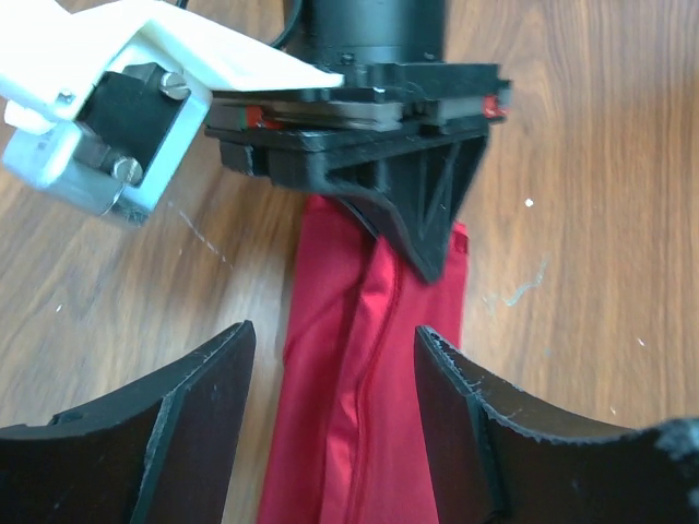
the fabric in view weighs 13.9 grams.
[request] I want to know how far pixel <241, 245> is from the napkin at <360, 437>. Report lengths in cm. Tell me briefly.
[reply] From pixel <241, 245> to the napkin at <360, 437> it is 10.7 centimetres.
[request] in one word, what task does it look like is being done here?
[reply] folding
[request] Looking at this photo, what's the depth of the napkin at <360, 437> in cm? Answer in a sentence.
[reply] Looking through the camera, the napkin at <360, 437> is about 18.7 centimetres away.
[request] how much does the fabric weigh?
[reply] the fabric weighs 13.9 grams.
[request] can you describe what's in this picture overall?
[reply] a strip of folded red fabric lies on a brown wood-grain surface with a few pale specks and scuffs. two dark fingers come in from the bottom corners, and another black robotic gripper is over the far end of the fabric. part of a white and silver mechanical piece shows at the upper left.
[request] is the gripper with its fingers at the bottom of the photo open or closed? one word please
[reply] open
